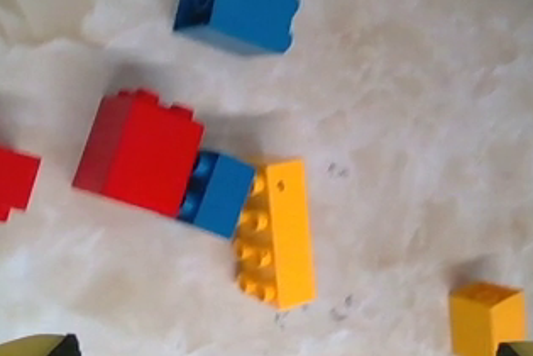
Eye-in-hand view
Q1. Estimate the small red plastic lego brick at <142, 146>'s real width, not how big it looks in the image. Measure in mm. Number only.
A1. 42

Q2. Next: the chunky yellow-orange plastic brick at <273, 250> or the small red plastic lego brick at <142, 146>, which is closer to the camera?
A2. small red plastic lego brick

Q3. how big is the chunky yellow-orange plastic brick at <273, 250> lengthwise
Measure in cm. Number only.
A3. 6

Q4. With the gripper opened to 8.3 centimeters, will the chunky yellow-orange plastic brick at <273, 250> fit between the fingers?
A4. Yes.

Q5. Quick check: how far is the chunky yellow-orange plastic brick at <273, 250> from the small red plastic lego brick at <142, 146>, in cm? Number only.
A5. 8

